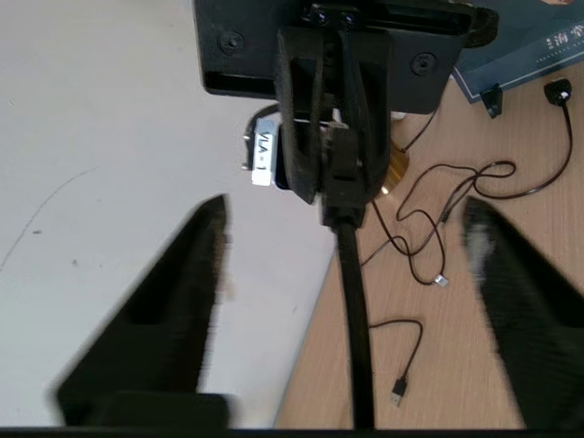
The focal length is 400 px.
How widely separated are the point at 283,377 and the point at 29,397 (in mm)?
298

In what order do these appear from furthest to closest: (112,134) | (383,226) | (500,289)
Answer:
(383,226)
(112,134)
(500,289)

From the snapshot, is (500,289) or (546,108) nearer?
(500,289)

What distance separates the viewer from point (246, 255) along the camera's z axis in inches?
21.67

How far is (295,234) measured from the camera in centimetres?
61.7

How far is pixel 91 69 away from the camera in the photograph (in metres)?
0.466

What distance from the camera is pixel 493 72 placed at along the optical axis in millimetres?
568

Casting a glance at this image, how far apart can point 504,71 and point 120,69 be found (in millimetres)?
521

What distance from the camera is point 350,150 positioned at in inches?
4.93

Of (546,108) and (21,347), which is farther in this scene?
(546,108)

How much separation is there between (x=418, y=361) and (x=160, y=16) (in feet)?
1.799

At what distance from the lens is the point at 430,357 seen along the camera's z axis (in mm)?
420

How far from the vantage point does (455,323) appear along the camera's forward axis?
1.390 feet

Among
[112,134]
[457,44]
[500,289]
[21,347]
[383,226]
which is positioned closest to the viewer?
[500,289]

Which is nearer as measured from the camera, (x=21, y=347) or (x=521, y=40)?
(x=21, y=347)

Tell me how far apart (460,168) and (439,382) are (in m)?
0.304

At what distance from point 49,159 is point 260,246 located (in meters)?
0.273

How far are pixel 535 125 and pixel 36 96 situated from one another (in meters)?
0.591

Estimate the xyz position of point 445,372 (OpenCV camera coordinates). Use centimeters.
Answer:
(15.9, 15.9, 39.8)

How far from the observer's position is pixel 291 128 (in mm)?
134

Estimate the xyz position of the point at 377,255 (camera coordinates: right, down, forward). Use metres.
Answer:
(0.127, 0.054, 0.580)

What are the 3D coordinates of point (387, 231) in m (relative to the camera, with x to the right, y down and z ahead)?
(0.143, 0.019, 0.586)

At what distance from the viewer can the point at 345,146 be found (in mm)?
126
